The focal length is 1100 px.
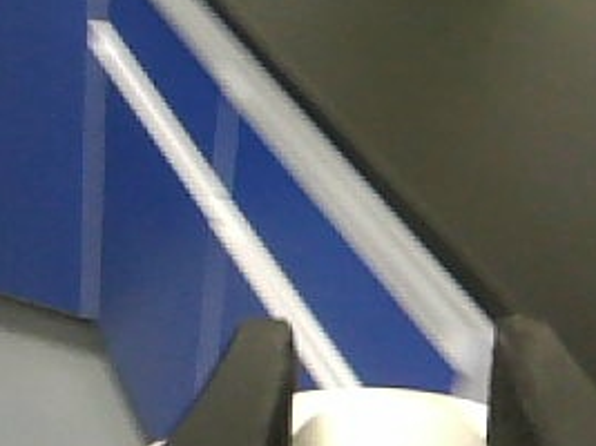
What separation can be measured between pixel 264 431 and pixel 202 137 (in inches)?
37.84

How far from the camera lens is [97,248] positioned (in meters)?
1.474

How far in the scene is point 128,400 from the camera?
156.3 cm

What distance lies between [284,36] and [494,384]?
72.7cm

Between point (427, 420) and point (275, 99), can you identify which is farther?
point (275, 99)

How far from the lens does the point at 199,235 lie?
1098 mm

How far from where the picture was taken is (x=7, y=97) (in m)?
1.387

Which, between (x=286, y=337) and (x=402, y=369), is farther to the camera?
(x=402, y=369)

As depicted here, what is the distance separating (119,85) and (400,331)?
619 millimetres

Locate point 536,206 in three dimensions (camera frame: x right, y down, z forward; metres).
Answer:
(0.146, -0.010, 0.654)

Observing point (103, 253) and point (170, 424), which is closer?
point (170, 424)

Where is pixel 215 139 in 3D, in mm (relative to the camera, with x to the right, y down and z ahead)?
(-75, -78, 1010)

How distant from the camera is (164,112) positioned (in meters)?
1.135

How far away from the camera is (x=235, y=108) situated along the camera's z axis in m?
0.950

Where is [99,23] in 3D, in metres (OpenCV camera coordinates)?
(-0.226, -0.230, 1.259)

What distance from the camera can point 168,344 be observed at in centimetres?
126.4

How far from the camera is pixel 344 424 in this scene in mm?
115

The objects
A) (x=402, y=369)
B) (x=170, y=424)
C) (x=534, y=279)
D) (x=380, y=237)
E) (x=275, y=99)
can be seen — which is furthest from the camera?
(x=170, y=424)

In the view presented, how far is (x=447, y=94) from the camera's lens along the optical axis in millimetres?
761

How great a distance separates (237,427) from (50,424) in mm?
1479

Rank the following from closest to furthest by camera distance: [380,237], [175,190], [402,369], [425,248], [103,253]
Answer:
[425,248] → [380,237] → [402,369] → [175,190] → [103,253]

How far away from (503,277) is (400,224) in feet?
0.331

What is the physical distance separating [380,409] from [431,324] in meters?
0.596
